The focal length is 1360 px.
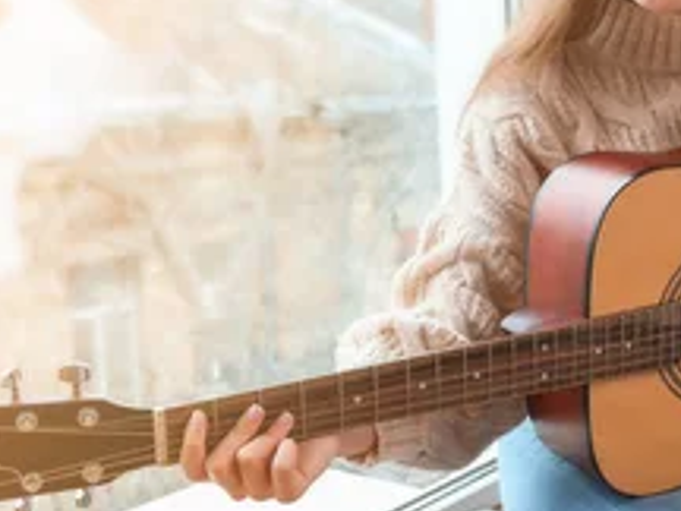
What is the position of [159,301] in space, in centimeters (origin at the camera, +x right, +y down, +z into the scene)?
(-18, 4, 135)

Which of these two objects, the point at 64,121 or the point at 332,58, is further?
the point at 332,58

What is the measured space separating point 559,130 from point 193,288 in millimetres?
415

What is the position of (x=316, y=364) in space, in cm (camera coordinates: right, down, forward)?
(-3, 12, 156)

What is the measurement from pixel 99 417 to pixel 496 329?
0.39 metres

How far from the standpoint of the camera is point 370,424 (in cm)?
95

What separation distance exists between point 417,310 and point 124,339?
35 cm

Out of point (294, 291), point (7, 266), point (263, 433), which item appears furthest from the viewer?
point (294, 291)

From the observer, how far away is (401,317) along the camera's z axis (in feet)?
3.51

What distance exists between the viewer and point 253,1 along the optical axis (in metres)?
1.43

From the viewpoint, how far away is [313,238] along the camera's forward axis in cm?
153

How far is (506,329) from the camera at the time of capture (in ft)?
3.56

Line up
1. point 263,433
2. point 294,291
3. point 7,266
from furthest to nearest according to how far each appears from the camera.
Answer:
point 294,291 → point 7,266 → point 263,433

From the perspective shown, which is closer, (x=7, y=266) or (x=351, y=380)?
(x=351, y=380)

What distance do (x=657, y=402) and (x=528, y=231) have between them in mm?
178

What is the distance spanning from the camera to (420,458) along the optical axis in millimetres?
1114

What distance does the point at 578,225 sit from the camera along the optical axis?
3.41 feet

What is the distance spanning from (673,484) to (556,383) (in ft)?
0.53

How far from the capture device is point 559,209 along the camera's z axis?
106cm

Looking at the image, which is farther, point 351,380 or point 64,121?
point 64,121

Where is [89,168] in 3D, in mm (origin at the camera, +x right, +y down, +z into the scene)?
(-231, -81, 1272)

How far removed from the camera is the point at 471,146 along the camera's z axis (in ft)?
3.93

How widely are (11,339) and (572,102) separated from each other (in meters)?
0.54
